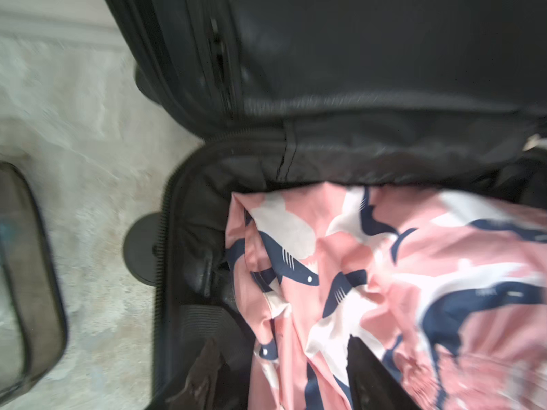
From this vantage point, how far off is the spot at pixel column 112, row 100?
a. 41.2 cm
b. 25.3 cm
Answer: b
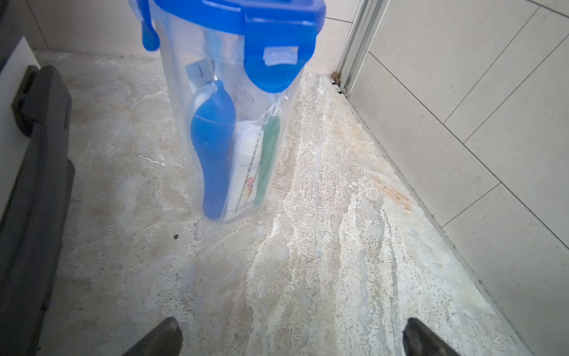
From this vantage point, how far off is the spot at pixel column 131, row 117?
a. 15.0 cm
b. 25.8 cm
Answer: b
